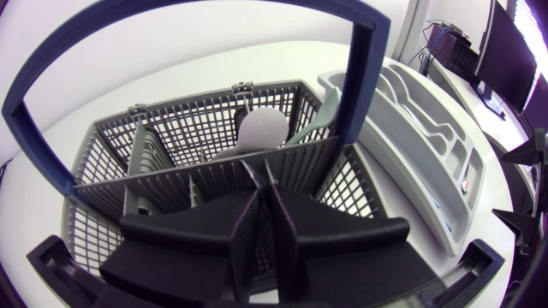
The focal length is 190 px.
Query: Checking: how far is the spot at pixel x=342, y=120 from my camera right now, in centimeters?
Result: 11.9 centimeters
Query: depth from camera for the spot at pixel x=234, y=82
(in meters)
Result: 0.378 meters
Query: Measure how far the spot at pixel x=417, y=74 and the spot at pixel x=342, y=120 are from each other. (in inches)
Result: 25.8 inches
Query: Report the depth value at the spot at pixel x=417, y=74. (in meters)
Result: 0.502 meters
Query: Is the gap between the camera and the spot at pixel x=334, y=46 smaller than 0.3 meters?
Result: No
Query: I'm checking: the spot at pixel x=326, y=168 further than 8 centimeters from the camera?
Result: Yes
